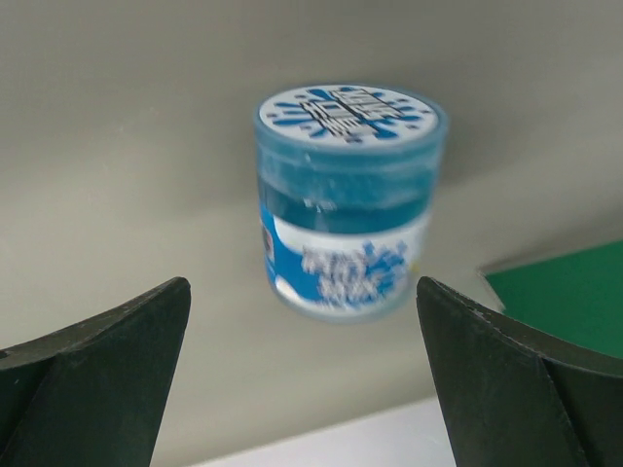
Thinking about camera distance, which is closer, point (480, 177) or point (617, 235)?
point (480, 177)

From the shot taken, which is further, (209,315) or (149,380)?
(209,315)

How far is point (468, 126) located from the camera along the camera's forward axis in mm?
169

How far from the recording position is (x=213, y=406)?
27.6 cm

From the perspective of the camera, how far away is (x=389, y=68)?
0.493 feet

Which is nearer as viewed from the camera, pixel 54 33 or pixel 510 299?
pixel 54 33

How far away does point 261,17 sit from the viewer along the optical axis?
5.28 inches

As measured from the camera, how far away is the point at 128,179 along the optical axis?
0.16 metres

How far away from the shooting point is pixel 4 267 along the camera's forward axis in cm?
18.3

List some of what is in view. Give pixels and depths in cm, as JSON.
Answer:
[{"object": "blue round tub", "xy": [346, 199], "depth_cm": 11.3}]

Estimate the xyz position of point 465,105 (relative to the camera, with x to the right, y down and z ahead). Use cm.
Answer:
(6.7, -5.7, 16.3)

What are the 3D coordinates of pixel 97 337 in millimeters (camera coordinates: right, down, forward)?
(-50, 23, 88)

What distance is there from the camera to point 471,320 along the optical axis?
102 millimetres

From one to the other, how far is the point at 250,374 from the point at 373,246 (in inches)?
6.82

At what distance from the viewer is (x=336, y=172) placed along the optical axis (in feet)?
0.36

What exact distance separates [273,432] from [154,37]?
0.29 metres

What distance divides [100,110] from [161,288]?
75 millimetres

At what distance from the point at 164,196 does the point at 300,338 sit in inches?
4.88
